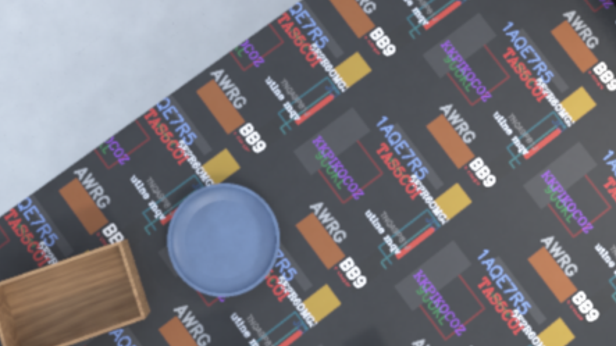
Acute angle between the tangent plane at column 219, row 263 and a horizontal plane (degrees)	0 deg
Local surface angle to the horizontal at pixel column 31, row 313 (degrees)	0 deg
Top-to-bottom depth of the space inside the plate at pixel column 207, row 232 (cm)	1.2cm
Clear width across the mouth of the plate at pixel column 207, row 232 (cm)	12.4cm
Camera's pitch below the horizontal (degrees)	83 deg
